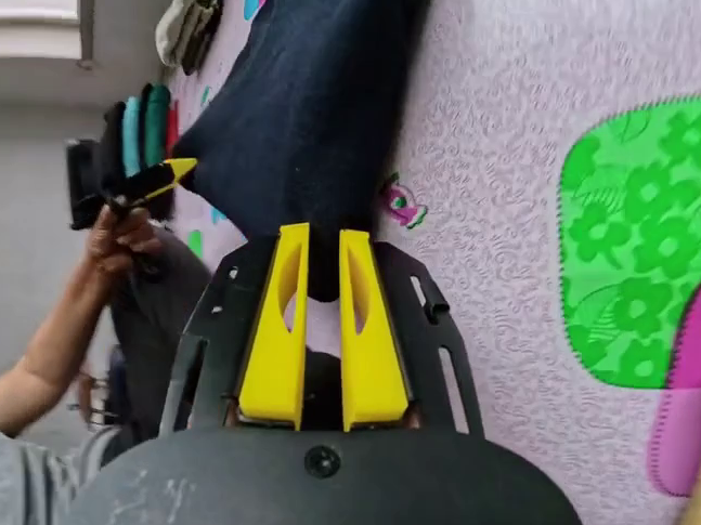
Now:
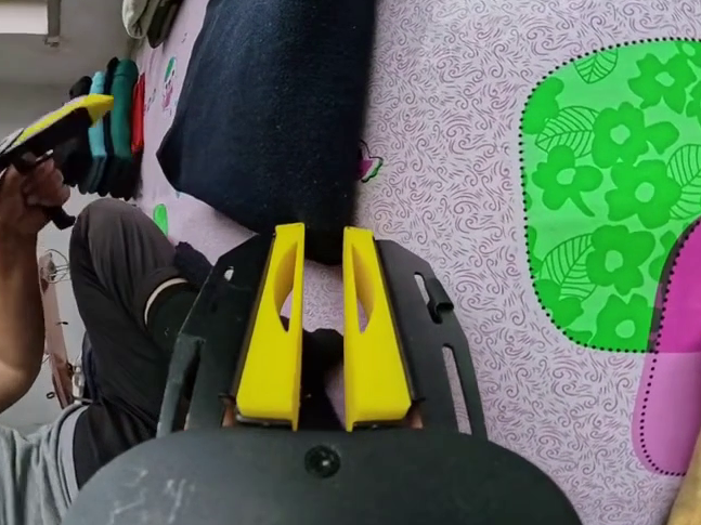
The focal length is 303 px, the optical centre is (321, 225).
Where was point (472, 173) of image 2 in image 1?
[513, 226]
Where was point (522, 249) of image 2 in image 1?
[557, 297]
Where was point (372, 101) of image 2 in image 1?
[416, 150]
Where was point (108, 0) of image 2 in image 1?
[141, 27]
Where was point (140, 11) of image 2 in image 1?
[174, 40]
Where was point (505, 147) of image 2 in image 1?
[544, 202]
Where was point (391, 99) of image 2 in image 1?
[436, 149]
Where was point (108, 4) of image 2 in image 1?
[141, 32]
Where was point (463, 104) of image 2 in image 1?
[505, 159]
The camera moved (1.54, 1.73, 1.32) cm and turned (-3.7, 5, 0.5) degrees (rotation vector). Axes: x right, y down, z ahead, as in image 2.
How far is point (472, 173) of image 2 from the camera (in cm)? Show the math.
In image 1: (513, 226)
Lens distortion: too large to triangulate
Depth by eye ≈ 15.1 cm
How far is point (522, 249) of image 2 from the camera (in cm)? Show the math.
In image 1: (557, 297)
Lens distortion: too large to triangulate
Depth by eye ≈ 13.2 cm
